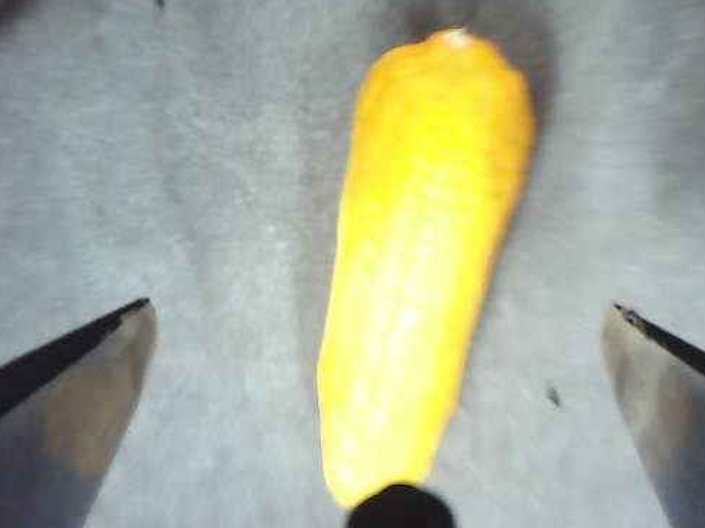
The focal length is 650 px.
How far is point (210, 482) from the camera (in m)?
0.24
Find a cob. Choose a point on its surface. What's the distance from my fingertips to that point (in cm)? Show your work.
Where the fingertips would meet: pixel (392, 317), depth ≈ 13.4 cm
Cob: pixel (417, 265), depth ≈ 15.9 cm
Forward = object depth - fingertip depth = 15.9 - 13.4 = 2.5 cm
Right of the fingertips ≈ 0.6 cm
Down from the fingertips ≈ -0.8 cm
Total distance = √(forward² + right² + down²) = √(2.5² + 0.6² + (-0.8)²) = 2.7 cm
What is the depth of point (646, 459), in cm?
11.7
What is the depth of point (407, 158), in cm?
15.5
